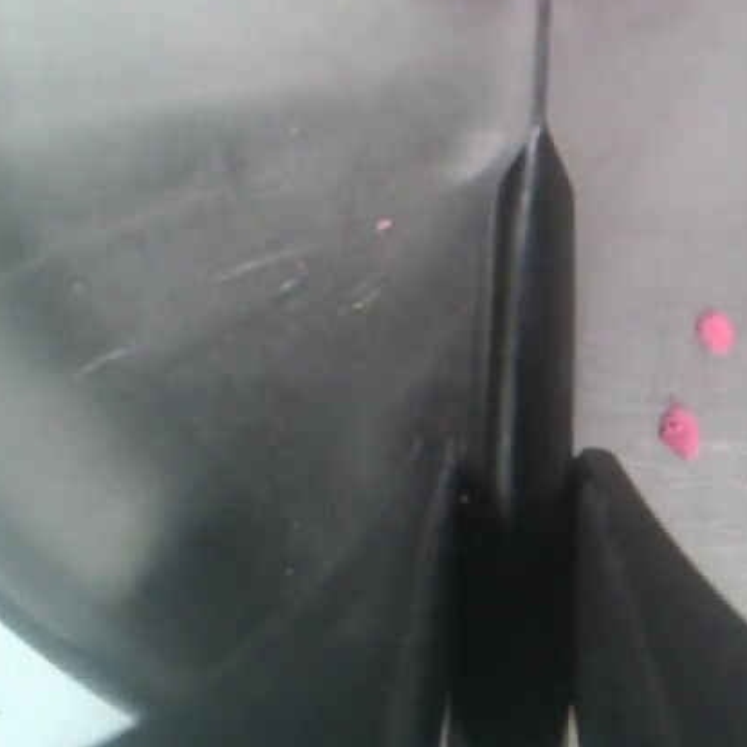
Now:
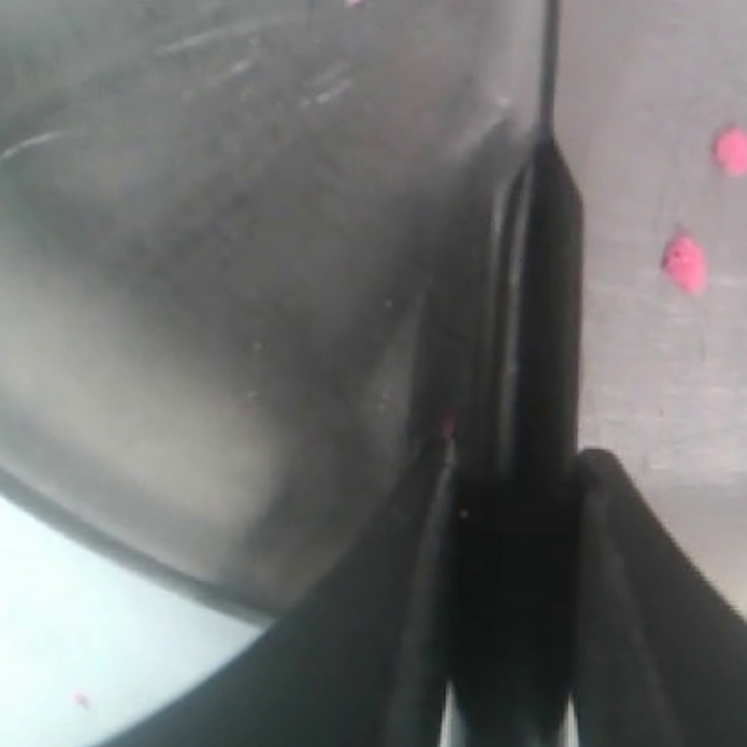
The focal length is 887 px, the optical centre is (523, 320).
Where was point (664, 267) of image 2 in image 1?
[661, 436]
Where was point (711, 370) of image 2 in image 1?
[713, 530]
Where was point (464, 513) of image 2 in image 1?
on the gripper
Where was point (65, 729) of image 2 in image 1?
out of view
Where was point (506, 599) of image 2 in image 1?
on the gripper
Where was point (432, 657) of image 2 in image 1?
on the gripper
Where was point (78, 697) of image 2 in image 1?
out of view
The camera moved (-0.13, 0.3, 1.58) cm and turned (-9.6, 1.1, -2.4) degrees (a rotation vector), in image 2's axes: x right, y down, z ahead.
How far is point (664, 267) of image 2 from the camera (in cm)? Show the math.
Same point in image 1: (661, 436)
Lens distortion: small
With the camera's turn undone = (661, 436) rotated by (9.6, -1.1, 2.4) degrees = (641, 292)
Shift in y = 292 − 267 = 25 px
Pixels from centre = 292 − 320 = -28 px
Depth = (focal length × move down − pixels from centre × move ahead) / shift = (887 × 0.3 − (-28) × 1.58) / 25 = (266.1 − (-44.24)) / 25 = 310.34 / 25 = 12.4 cm
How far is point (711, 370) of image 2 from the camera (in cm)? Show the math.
Same point in image 1: (713, 530)
Lens distortion: small
With the camera's turn undone = (713, 530) rotated by (9.6, -1.1, 2.4) degrees = (685, 384)
Shift in x = 685 − 711 = -26 px
Pixels from centre = 685 − 523 = 162 px
Depth = (focal length × move right − pixels from centre × move ahead) / shift = (887 × (-0.13) − 162 × 1.58) / (-26) = (-115.31 − 255.96) / (-26) = -371.27 / (-26) = 14.3 cm
